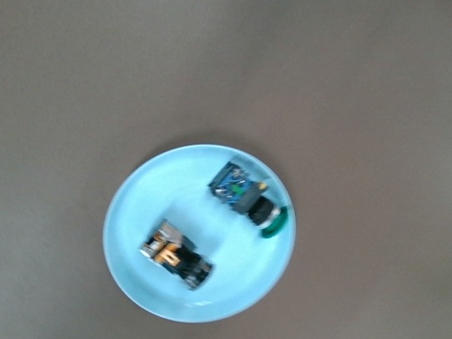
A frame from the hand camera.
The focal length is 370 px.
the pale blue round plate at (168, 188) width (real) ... 185 millimetres
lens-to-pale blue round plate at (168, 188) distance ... 354 millimetres
